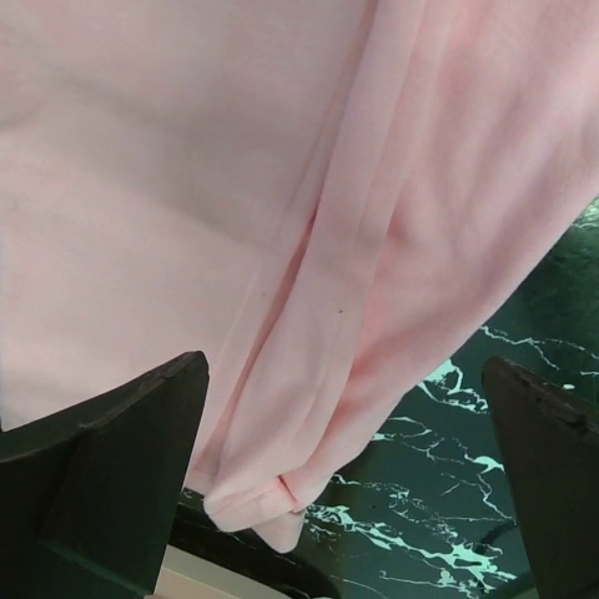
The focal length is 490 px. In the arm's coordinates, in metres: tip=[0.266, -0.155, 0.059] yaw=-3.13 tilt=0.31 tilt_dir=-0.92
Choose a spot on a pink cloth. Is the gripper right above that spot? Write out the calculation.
Pink cloth: at (301, 190)
Where the gripper would land: (369, 286)
Error right in the image ≈ -0.026 m
Error up in the image ≈ 0.035 m
Image right, in the arm's axes = (cos(yaw), sin(yaw)) = (cos(-3.13), sin(-3.13)) = (-1.000, -0.012)
Image up, in the arm's axes = (-sin(yaw), cos(yaw)) = (0.012, -1.000)
Move = error right · image right + error up · image up = -0.026 · (-1.000, -0.012) + 0.035 · (0.012, -1.000) = (0.026, -0.035) m
Target = tip + move = (0.266, -0.155) + (0.026, -0.035) = (0.292, -0.190) m
Length of the move = √(0.026² + (-0.035)²) = 0.044 m
Lined up (within 0.02 m)? 0.044 ≥ 0.02, so no
